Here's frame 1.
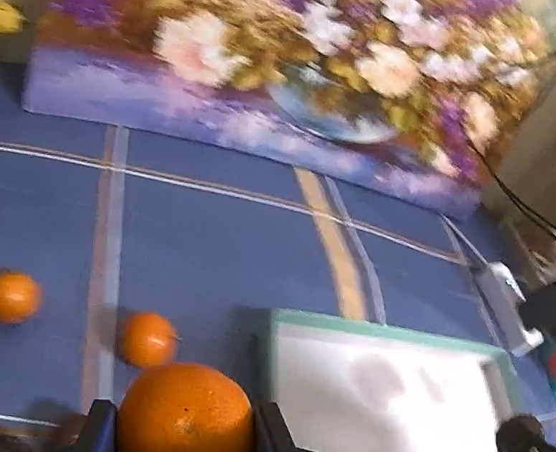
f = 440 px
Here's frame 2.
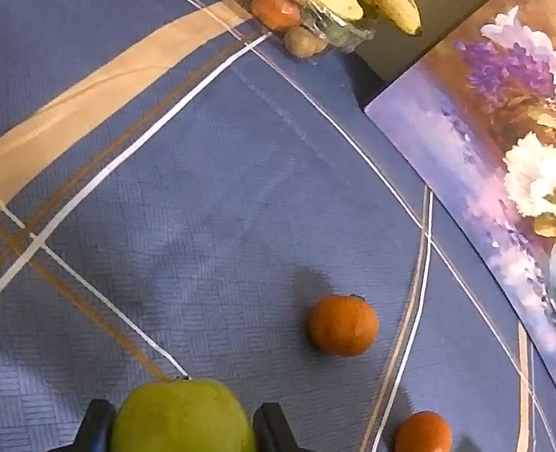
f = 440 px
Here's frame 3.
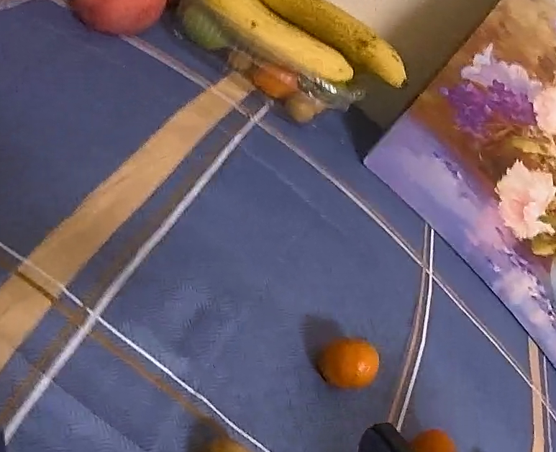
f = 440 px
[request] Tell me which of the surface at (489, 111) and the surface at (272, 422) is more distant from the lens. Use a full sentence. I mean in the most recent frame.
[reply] Ranking the surface at (489, 111) and the surface at (272, 422) by depth, the farther comes out as the surface at (489, 111).
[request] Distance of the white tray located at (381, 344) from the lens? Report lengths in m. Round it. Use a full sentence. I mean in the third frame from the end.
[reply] The white tray located at (381, 344) lies at roughly 0.36m from the camera.
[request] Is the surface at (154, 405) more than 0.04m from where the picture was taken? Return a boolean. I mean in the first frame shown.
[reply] True
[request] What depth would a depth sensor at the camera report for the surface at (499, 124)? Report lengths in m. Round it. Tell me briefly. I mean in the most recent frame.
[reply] The surface at (499, 124) lies at roughly 0.37m from the camera.
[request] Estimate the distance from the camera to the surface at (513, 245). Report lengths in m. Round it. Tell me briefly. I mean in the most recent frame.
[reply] The surface at (513, 245) lies at roughly 0.42m from the camera.
